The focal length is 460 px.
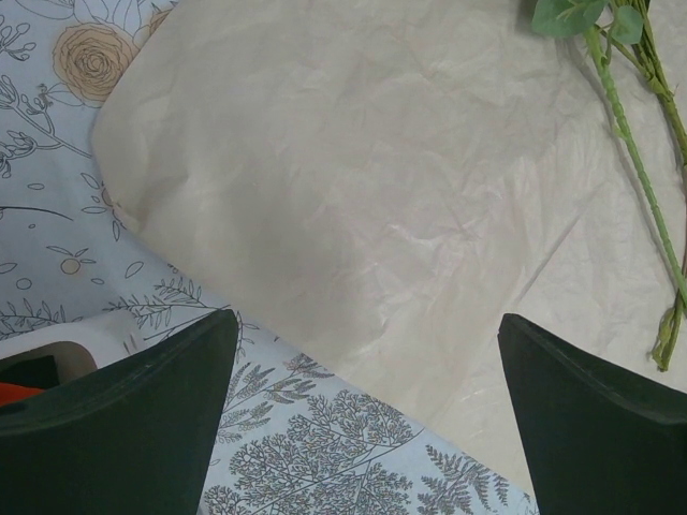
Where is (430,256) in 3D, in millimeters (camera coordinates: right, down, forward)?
(53, 0, 276)

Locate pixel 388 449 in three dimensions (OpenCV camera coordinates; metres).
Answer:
(0.028, 0.119, 0.283)

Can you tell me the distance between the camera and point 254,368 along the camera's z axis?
264mm

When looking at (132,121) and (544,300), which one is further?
(544,300)

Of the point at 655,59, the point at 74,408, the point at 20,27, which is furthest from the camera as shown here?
the point at 655,59

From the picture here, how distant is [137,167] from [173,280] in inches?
2.40

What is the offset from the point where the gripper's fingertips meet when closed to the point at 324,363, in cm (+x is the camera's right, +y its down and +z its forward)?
(-1.8, 3.6, 9.9)

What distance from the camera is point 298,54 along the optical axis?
0.26m

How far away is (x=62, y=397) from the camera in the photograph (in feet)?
0.27

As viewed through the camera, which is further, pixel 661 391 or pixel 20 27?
pixel 20 27

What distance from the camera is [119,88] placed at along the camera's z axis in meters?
0.24

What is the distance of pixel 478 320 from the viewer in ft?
0.95

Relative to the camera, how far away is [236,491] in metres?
0.27

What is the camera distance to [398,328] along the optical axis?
265 millimetres

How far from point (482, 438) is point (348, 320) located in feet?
0.42

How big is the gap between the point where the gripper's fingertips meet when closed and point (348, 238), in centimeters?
12.0

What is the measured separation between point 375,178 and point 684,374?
279mm

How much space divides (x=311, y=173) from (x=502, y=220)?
12.4 cm

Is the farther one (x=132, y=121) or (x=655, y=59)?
(x=655, y=59)

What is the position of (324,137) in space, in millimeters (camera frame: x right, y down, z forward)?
(-10, -67, 263)

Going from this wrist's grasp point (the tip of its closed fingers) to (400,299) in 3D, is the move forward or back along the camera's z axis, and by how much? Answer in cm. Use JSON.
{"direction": "forward", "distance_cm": 11.8}

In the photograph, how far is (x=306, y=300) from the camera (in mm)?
255

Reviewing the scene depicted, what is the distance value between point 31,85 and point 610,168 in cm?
34.0

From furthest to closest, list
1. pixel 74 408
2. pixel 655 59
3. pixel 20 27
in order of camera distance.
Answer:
pixel 655 59
pixel 20 27
pixel 74 408

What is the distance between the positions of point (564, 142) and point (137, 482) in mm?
298

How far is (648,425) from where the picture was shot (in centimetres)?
6.6

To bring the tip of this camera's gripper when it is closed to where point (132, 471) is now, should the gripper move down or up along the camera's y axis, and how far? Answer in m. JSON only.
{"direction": "down", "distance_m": 0.019}
